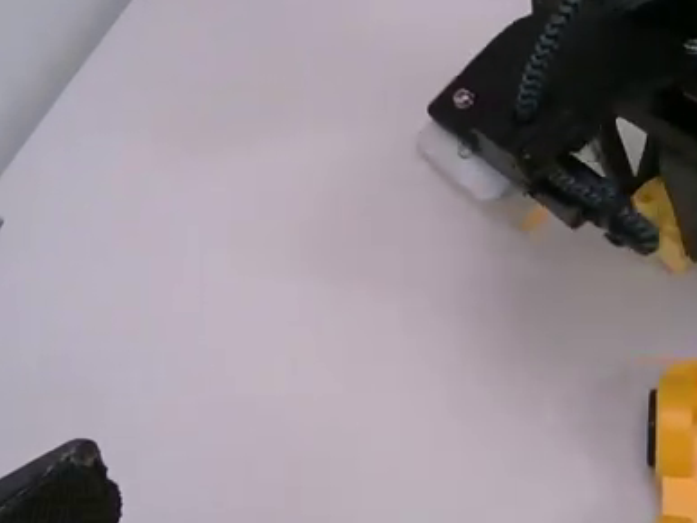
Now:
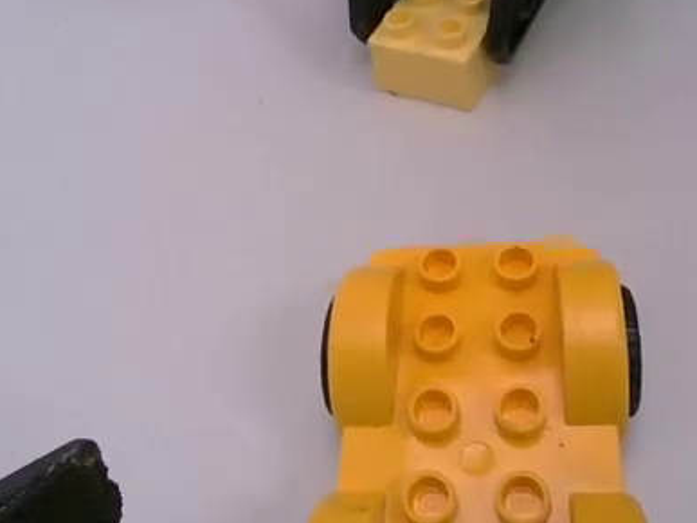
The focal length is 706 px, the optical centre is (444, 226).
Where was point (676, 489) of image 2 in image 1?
out of view
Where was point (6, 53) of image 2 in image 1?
[368, 167]
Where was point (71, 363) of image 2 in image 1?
[465, 409]
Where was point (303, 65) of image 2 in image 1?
hidden
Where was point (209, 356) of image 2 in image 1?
[554, 412]
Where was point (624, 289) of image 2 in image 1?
out of view
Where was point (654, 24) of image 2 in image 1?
out of view
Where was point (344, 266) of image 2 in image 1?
[637, 357]
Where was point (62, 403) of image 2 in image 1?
[465, 434]
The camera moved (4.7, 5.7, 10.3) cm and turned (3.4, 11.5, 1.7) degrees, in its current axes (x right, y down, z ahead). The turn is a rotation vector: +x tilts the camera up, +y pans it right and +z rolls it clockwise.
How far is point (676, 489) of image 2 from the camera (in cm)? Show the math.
Same point in image 1: out of view, so can't triangulate
Depth: about 13.9 cm
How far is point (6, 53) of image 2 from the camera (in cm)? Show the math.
Same point in image 1: (368, 167)
Lens distortion: small
With the camera's turn undone = (368, 167) rotated by (-3.4, -11.5, -1.7) degrees = (219, 212)
Parallax in x = 219 - 6 = 213 px
Pixels from centre = 219 - 444 = -225 px
Depth = (focal length * move right - pixels from centre * move ahead) / parallax = (706 * 4.7 - (-225) * 10.3) / 213 = (3318.2 - (-2317.5)) / 213 = 5635.7 / 213 = 26.5 cm
